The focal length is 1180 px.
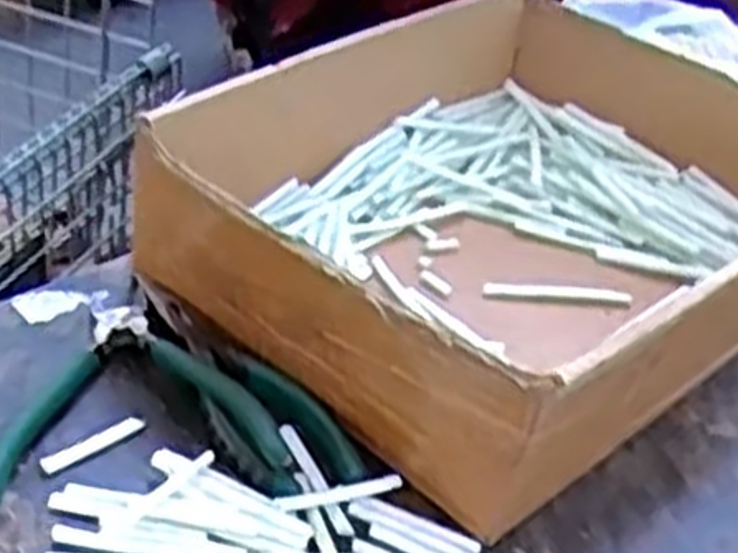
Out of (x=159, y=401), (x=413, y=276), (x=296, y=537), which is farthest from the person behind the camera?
(x=413, y=276)

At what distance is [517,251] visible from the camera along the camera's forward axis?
0.672 metres

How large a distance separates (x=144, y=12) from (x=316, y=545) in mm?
922

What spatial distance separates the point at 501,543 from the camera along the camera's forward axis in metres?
0.496

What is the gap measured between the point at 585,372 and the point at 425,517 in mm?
96

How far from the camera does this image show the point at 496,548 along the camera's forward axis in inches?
19.35

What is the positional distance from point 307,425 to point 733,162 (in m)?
0.328

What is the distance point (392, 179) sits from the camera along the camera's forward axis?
67.7 centimetres

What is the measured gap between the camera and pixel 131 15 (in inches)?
50.29

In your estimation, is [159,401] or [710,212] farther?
[710,212]

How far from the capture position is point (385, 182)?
0.673m

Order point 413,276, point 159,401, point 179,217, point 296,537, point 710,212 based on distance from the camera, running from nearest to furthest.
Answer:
point 296,537 < point 159,401 < point 179,217 < point 413,276 < point 710,212

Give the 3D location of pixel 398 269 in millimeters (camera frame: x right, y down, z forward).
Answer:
(15, -3, 632)

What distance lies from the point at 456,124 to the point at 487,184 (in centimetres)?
4.4

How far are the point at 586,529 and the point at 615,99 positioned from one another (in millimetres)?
324

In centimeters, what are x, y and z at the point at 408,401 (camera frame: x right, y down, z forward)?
(1.6, 5.2, 49.0)

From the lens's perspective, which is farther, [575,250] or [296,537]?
[575,250]

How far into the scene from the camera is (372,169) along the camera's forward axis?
67.5cm

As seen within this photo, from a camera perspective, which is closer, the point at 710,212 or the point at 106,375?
the point at 106,375

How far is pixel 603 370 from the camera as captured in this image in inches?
18.26

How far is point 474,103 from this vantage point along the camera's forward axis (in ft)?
2.457

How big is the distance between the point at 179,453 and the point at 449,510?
11.7 cm

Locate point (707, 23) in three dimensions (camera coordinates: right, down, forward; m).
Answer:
(0.204, -0.153, 0.771)
